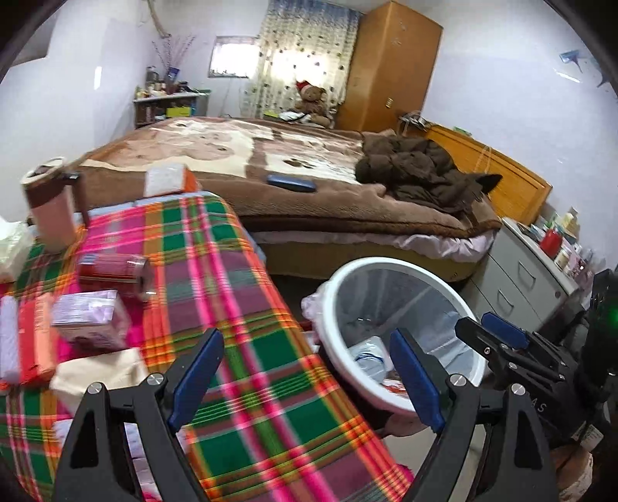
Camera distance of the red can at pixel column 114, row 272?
roughly 17.7 centimeters
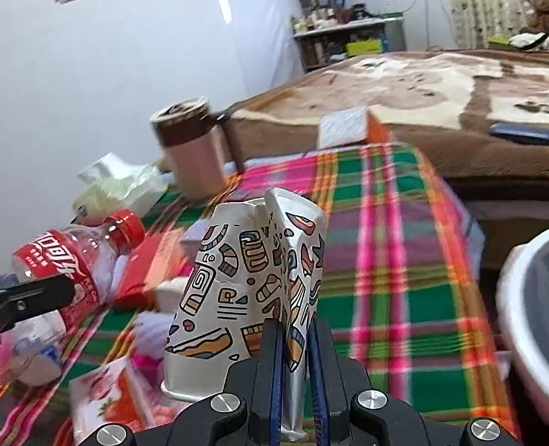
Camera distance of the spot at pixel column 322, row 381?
roughly 8.6 centimeters
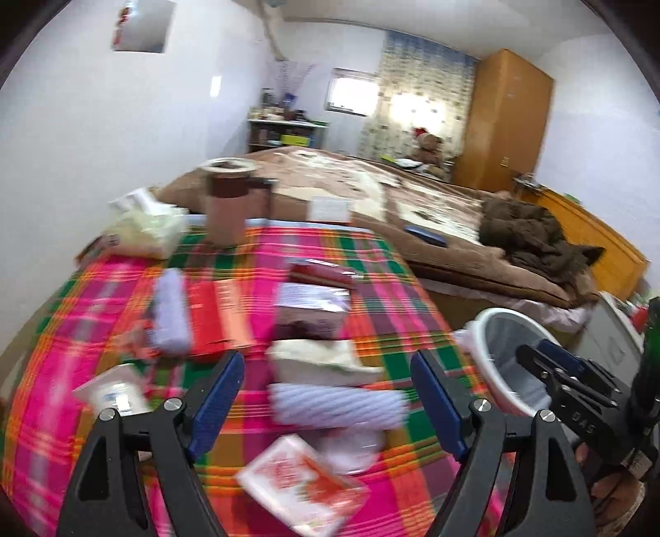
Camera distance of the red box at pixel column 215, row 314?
roughly 25.2 centimeters
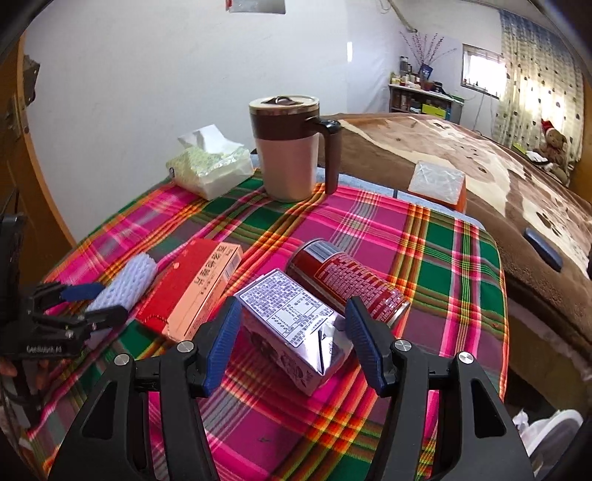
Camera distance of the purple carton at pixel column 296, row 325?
roughly 11.6 centimeters
